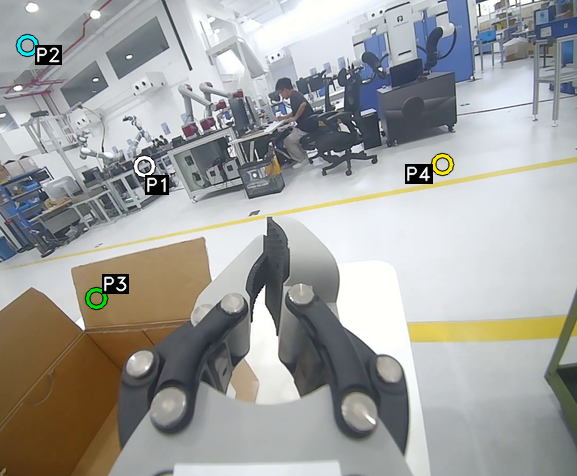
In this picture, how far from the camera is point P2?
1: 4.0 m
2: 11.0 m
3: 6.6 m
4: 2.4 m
1
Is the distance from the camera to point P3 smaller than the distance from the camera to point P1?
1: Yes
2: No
1
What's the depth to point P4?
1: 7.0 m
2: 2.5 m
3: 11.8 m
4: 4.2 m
2
